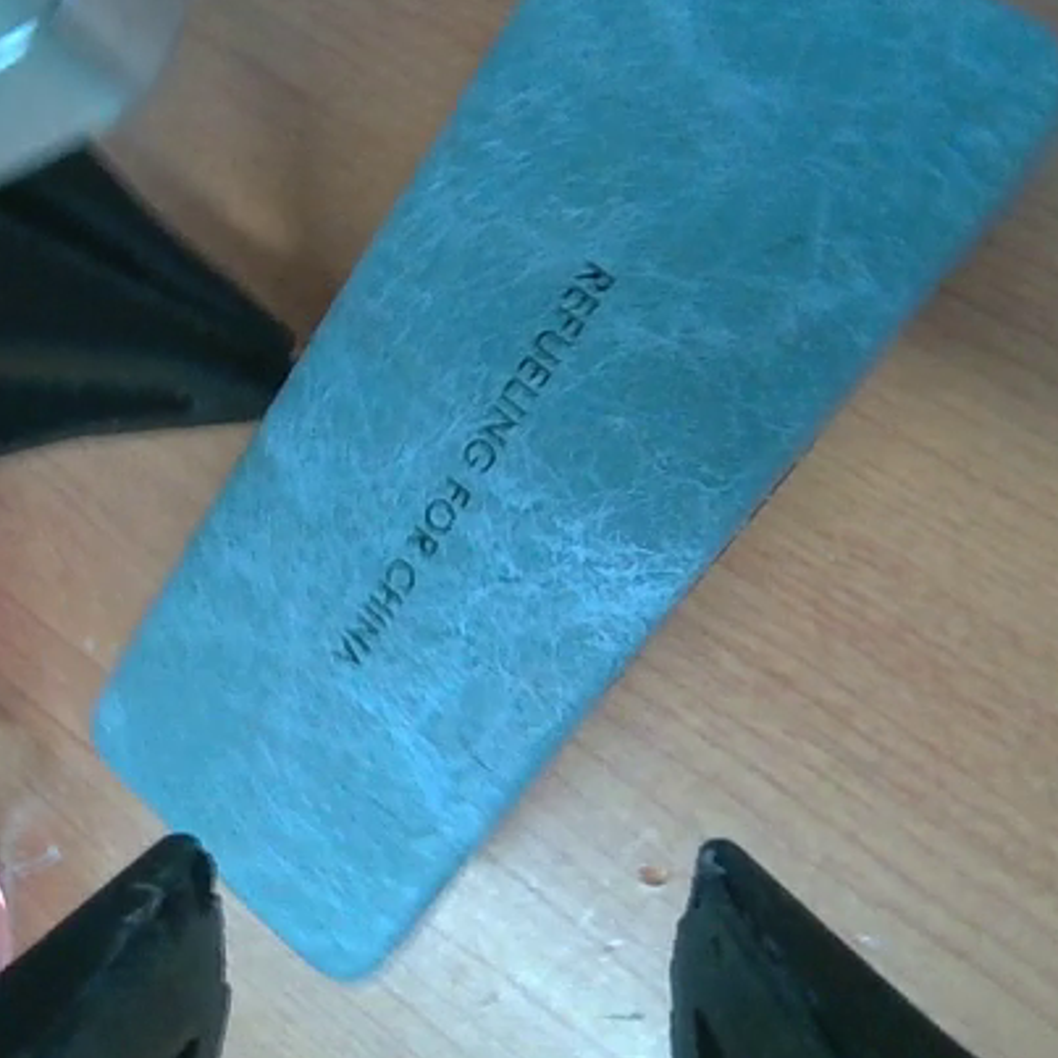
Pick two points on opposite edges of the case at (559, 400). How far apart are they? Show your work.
Real size ≈ 6.3 cm
Edges: (371, 248), (730, 538)
Size in the image = √((730 − 371)² + (538 − 248)²) = 461 px
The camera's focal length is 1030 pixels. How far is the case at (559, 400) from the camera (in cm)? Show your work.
Depth = focal length × real size / size in the image = 1030 × 6.3 / 461 = 14.1 cm
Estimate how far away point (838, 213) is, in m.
0.12
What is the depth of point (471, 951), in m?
0.19
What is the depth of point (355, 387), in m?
0.15
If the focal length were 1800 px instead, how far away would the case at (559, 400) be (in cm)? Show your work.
Depth = focal length × real size / size in the image = 1800 × 6.3 / 461 = 24.6 cm
